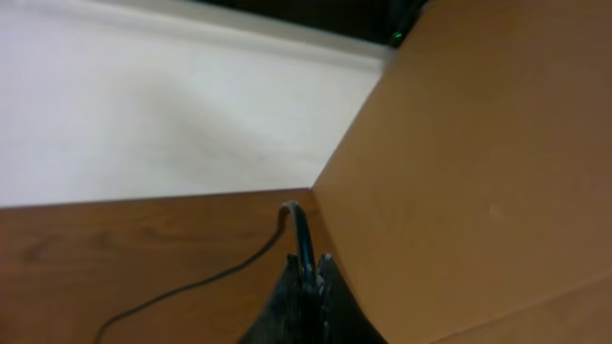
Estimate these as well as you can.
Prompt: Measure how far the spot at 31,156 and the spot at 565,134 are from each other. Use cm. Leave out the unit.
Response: 69.6

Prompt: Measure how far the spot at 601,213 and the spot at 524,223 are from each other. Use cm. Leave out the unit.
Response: 7.2

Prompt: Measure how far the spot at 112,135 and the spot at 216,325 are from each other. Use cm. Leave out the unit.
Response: 35.4

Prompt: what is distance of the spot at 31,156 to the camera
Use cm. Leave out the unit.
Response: 44.7

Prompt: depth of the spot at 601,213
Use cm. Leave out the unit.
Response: 31.9

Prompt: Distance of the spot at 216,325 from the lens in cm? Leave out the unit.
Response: 52.6

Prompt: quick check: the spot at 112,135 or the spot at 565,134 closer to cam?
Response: spot at 565,134

